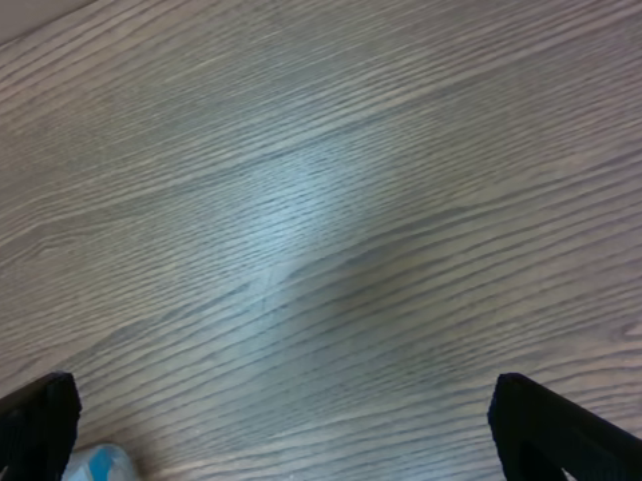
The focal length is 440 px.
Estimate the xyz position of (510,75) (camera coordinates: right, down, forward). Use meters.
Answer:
(0.134, -0.118, 0.323)

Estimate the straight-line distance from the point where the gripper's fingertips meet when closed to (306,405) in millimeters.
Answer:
258

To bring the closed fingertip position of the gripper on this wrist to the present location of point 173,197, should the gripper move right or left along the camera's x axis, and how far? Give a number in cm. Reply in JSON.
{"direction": "left", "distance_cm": 10.7}

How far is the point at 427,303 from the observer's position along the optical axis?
330mm

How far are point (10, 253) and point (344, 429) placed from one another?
1.011 feet

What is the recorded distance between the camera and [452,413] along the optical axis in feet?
1.091

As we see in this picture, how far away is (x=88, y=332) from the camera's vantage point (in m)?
0.338

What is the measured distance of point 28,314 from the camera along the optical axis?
339 mm

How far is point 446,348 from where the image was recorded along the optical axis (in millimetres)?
331

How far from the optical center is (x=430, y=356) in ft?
1.087

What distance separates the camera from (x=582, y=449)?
0.072 metres

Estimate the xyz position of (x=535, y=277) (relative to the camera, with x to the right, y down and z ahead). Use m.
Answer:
(0.153, 0.026, 0.328)

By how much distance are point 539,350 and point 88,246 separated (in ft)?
1.161

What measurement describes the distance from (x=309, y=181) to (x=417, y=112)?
93 mm

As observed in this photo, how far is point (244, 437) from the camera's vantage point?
0.337m

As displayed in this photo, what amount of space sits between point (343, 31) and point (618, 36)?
7.50 inches

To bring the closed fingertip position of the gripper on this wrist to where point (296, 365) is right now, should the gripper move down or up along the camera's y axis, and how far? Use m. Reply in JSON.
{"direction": "down", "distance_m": 0.062}

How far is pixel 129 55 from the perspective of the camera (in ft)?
1.081

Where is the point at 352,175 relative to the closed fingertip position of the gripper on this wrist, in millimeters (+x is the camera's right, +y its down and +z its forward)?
(32, -83, 234)

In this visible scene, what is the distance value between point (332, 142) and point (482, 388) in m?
0.213

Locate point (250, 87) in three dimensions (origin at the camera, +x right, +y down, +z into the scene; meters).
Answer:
(-0.054, -0.117, 0.328)

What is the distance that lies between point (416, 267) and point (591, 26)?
0.208 m
